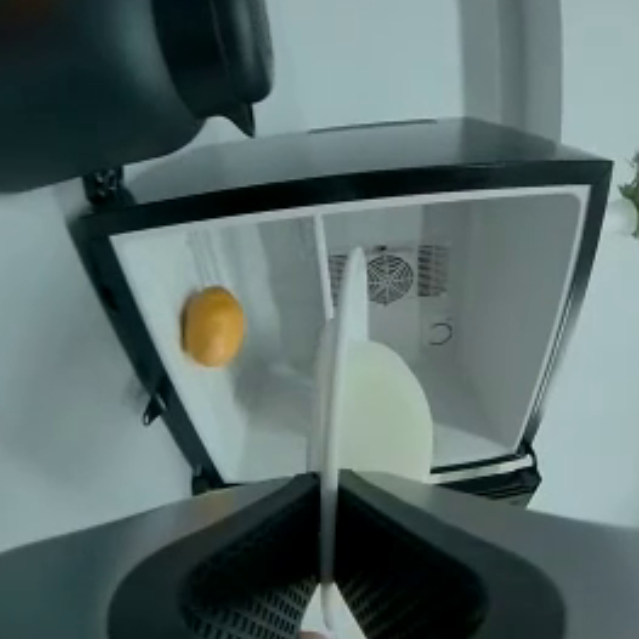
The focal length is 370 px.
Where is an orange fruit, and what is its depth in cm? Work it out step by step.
Location: (210, 319)
Opposite edges: (213, 287), (213, 365)
Span in pixels = 365 - 287 = 78 px
Real span ≈ 8.5 cm
Depth = focal length × real span / span in pixels = 370 × 8.5 / 78 = 40.3 cm
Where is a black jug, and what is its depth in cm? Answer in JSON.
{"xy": [98, 64], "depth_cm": 14.9}
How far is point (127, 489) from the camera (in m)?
0.340
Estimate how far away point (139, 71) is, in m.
0.158
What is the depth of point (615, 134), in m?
0.640
